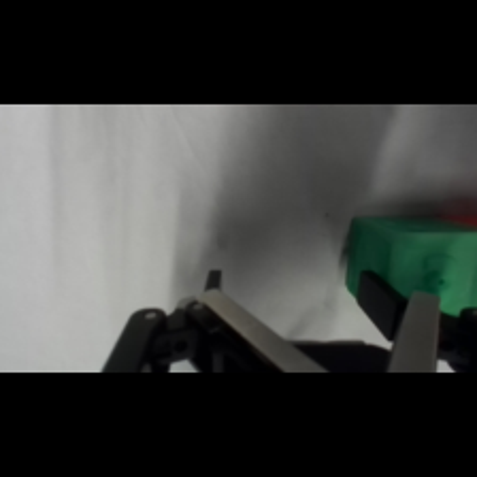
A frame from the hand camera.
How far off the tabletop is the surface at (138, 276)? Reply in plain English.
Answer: Its height is 0.0 cm.
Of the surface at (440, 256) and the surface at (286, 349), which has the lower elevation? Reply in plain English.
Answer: It's the surface at (440, 256).
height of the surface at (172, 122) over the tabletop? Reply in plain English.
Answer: Its height is 0.0 cm.
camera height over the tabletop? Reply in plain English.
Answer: The camera is at 18.1 cm.
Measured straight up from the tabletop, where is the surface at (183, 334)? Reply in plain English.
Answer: Its height is 9.1 cm.
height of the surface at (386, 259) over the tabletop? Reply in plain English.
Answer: Its height is 4.8 cm.
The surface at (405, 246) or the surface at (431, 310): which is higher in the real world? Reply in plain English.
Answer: The surface at (431, 310) is higher.
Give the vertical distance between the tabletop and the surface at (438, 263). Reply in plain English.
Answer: Its height is 5.0 cm.
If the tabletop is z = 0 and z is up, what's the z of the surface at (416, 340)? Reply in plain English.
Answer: It's 10.6 cm up.
